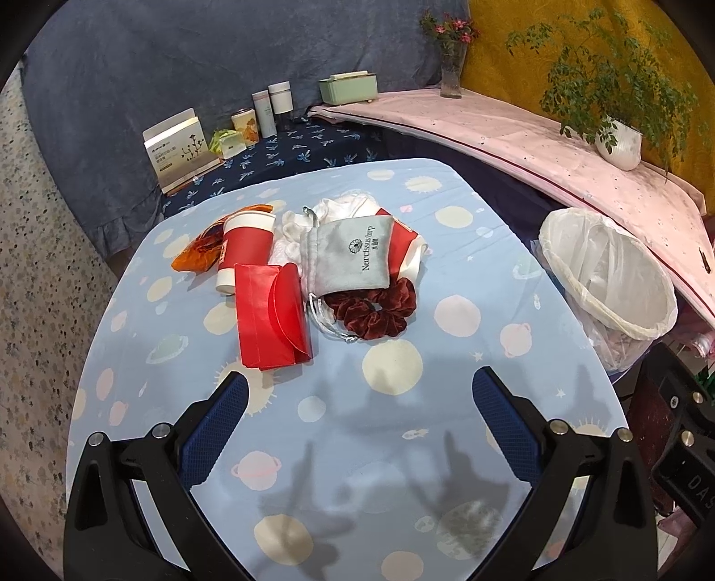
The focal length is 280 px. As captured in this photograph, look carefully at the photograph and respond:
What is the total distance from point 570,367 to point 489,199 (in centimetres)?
61.7

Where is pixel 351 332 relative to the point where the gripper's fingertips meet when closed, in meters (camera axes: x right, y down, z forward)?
(-0.007, 0.005, 0.125)

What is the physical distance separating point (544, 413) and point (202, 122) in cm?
114.6

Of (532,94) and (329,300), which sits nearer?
(329,300)

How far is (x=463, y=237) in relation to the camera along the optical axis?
0.33 meters

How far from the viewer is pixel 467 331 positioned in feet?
0.80

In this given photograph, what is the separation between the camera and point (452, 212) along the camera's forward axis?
0.37 m

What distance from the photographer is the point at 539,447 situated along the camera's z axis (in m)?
0.06

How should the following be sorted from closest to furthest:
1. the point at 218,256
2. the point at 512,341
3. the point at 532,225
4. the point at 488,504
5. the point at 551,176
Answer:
the point at 488,504
the point at 512,341
the point at 218,256
the point at 551,176
the point at 532,225

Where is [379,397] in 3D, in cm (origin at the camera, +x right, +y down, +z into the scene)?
(1.8, 8.8, 21.3)

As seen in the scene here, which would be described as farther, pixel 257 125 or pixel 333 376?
pixel 257 125

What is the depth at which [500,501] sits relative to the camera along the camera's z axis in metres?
0.14

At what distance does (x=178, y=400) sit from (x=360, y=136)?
832 mm

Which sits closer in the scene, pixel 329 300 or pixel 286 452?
pixel 286 452

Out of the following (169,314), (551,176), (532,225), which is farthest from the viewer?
(532,225)

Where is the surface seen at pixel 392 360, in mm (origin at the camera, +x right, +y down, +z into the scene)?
(30, 62, 233)

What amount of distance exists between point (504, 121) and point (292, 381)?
2.903ft

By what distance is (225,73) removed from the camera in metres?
0.65

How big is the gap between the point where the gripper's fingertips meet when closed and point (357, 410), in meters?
0.10

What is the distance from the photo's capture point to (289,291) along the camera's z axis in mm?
240

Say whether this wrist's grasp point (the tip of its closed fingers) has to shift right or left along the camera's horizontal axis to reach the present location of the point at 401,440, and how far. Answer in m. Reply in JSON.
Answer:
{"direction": "right", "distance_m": 0.034}

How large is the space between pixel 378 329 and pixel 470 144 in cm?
48.6

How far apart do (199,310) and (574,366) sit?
1.382 feet

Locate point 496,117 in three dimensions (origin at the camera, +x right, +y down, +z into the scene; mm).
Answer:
(443, -552, 668)

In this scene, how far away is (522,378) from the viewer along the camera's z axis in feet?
0.67

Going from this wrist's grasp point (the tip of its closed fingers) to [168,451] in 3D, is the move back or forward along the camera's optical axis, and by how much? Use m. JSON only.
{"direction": "back", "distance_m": 0.075}

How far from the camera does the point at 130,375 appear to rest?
24.1cm
